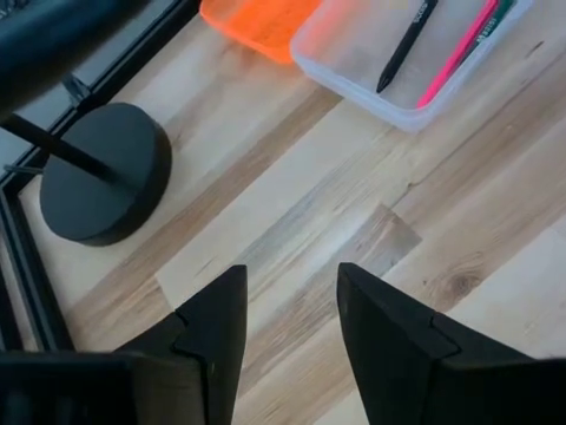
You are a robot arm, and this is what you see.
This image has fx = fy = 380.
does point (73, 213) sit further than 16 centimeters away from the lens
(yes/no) Yes
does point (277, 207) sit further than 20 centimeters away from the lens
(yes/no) Yes
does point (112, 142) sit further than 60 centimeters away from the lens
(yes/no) No
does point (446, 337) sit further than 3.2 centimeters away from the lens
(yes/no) Yes
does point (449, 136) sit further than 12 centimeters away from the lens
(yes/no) Yes
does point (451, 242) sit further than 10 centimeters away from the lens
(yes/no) Yes
